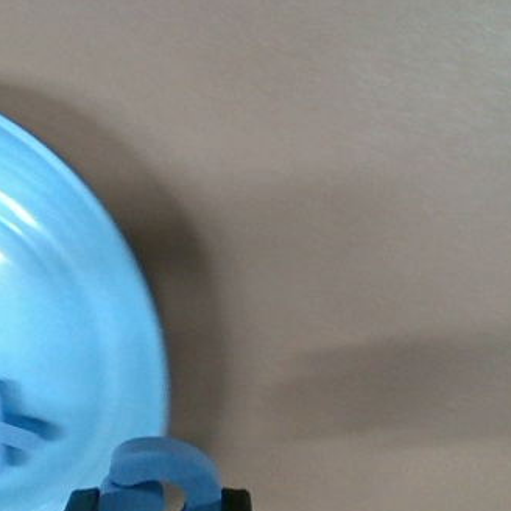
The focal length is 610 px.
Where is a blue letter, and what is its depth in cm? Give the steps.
Pixel: (158, 500)
Endpoints: (100, 499), (220, 499)
Size in pixels = 220 - 100 = 120 px
Physical size: about 2.9 cm
Distance = focal length * physical size / size in pixels = 610 * 2.9 / 120 = 14.7 cm
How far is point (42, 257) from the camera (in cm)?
21.5
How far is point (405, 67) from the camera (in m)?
0.181
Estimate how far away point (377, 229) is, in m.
0.193
